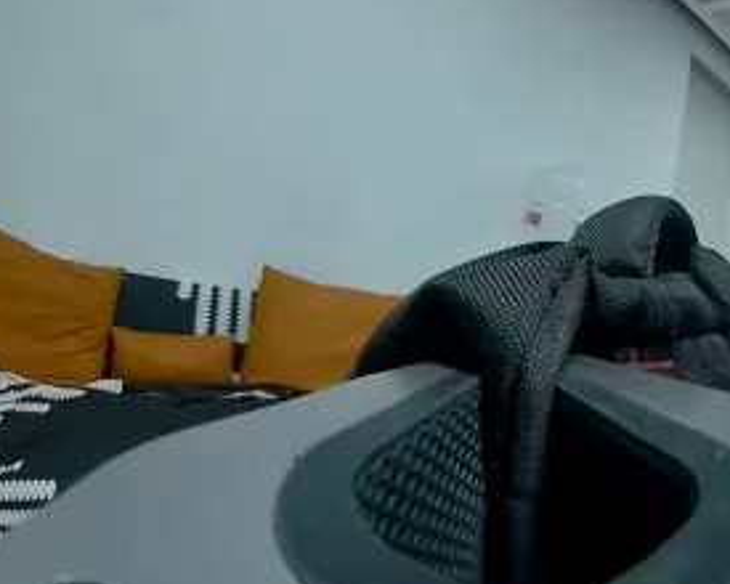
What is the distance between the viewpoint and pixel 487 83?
1471mm

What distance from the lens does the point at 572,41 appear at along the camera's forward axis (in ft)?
4.903

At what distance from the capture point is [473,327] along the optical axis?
0.107m

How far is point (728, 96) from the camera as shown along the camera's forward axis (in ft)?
7.200

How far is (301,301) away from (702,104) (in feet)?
10.344

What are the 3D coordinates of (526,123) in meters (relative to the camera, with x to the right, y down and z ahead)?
(0.701, -0.743, 1.586)

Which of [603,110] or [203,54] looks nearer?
[203,54]

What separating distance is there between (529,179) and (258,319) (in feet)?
4.137

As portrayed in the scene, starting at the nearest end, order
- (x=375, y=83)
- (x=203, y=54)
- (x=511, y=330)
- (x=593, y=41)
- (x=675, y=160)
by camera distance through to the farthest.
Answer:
(x=511, y=330), (x=203, y=54), (x=375, y=83), (x=593, y=41), (x=675, y=160)

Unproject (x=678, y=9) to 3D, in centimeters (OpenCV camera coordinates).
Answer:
(195.7, -178.1, 159.5)

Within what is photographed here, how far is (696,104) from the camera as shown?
207.6 cm

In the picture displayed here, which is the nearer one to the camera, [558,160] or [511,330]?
[511,330]

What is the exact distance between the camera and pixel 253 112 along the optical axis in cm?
131.2

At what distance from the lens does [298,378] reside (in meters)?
1.418

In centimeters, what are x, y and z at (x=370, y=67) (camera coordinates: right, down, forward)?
(-2.4, -80.0, 134.5)

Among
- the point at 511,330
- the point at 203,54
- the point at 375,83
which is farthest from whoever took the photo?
the point at 375,83

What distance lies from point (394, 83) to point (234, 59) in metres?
0.571

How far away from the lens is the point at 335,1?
4.018 ft

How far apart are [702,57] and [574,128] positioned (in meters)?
1.522

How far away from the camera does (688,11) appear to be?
5.327ft

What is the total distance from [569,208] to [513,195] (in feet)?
1.036

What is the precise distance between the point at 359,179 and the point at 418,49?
0.557m
